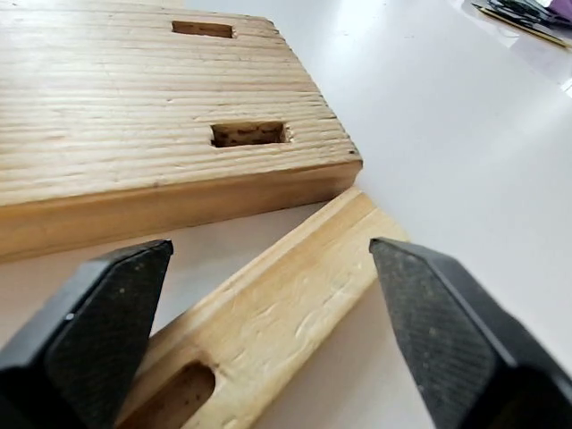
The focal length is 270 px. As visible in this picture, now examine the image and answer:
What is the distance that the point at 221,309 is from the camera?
8.7cm

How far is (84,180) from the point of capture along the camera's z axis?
0.290 feet

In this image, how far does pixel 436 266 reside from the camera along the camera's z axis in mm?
66

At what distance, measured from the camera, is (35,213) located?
3.26 inches

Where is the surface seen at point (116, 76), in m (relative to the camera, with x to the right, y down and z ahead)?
(-0.070, -0.066, 0.116)

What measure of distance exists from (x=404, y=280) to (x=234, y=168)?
2.83 inches

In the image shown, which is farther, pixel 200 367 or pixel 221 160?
pixel 221 160

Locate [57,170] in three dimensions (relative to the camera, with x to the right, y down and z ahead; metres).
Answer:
(-0.072, -0.019, 0.088)

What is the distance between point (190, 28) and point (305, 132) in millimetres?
98

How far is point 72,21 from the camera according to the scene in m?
0.129

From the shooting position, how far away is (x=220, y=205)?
0.114 metres

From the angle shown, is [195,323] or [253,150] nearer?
[195,323]

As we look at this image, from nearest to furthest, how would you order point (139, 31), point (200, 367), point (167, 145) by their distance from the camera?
point (200, 367) → point (167, 145) → point (139, 31)

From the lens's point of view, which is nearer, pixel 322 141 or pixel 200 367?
pixel 200 367

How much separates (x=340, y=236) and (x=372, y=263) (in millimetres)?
17

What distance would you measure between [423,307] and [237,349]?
0.053 meters

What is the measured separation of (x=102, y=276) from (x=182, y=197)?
4.3cm

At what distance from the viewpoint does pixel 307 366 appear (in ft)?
0.320

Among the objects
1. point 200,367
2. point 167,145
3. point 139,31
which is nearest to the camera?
point 200,367

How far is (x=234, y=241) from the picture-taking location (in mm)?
120

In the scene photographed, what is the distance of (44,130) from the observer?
0.094 meters

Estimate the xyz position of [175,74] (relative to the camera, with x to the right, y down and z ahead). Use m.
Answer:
(-0.049, -0.072, 0.127)

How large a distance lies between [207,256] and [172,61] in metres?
0.096
